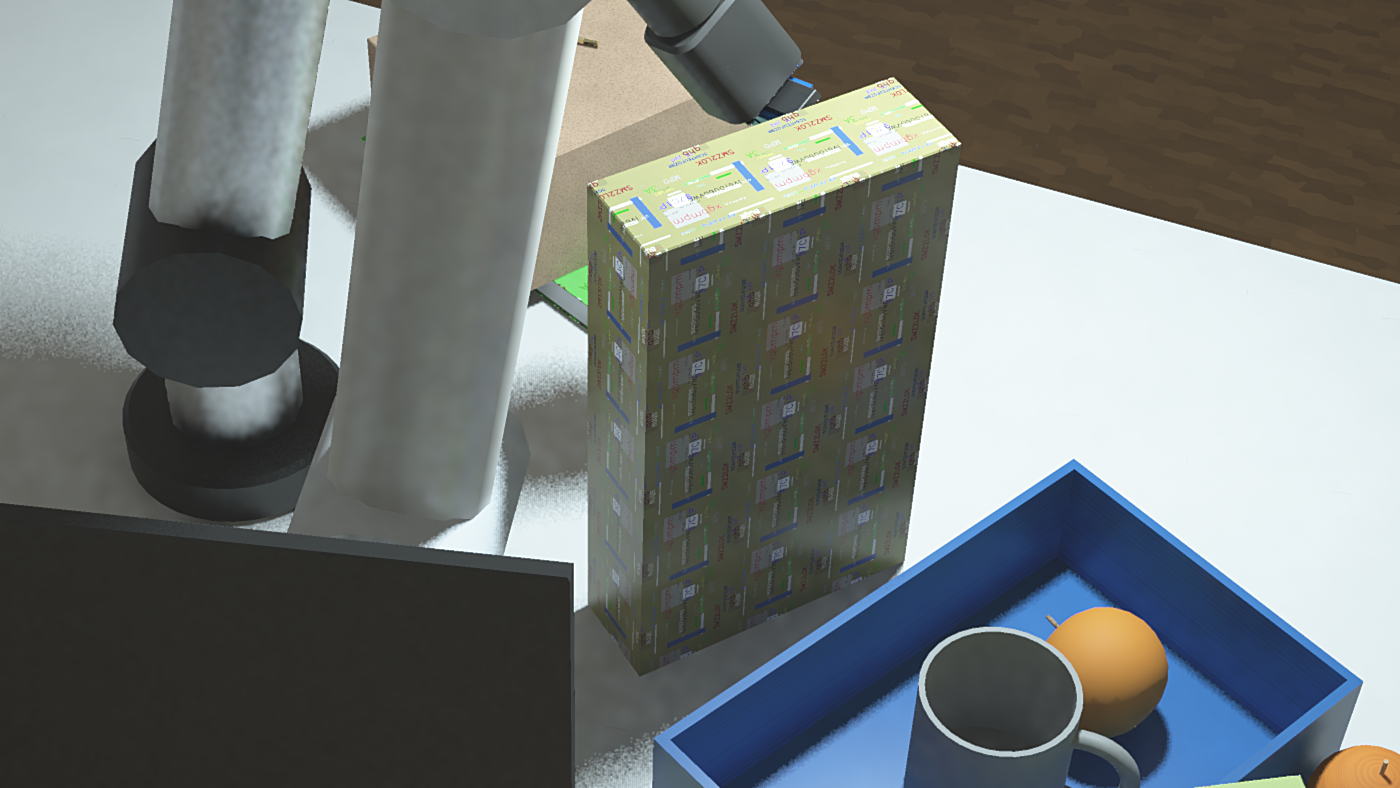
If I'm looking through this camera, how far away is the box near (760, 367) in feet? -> 4.0 ft.
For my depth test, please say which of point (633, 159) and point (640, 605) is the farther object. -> Point (633, 159).
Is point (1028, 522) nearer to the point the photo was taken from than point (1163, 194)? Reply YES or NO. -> YES.
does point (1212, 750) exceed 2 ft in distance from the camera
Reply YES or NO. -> YES.
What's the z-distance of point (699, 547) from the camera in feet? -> 4.2 ft.
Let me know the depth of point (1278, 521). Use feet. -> 4.7 ft.
